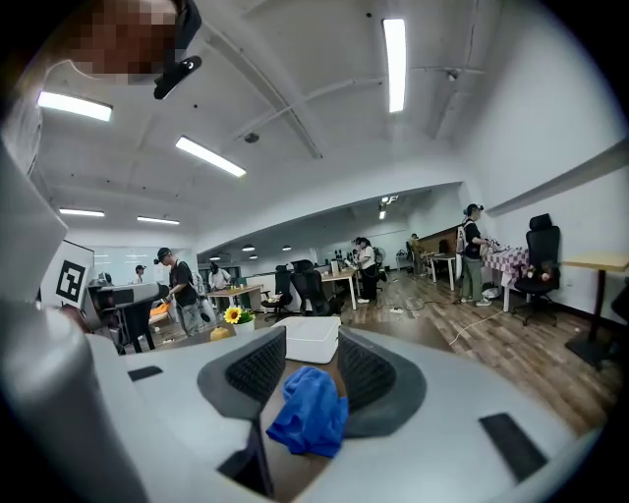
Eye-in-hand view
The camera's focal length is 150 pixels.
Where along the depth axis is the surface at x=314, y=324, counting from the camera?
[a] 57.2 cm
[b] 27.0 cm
[a] 57.2 cm

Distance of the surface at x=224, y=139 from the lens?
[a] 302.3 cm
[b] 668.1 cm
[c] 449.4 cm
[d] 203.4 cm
[d] 203.4 cm

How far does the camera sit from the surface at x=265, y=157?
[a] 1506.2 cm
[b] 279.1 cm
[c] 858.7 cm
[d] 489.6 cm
[b] 279.1 cm

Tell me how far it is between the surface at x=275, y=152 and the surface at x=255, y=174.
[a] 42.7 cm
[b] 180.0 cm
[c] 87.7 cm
[c] 87.7 cm

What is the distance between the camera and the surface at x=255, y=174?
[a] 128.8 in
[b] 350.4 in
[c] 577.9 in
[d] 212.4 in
[a] 128.8 in

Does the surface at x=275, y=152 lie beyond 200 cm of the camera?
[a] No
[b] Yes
[b] Yes

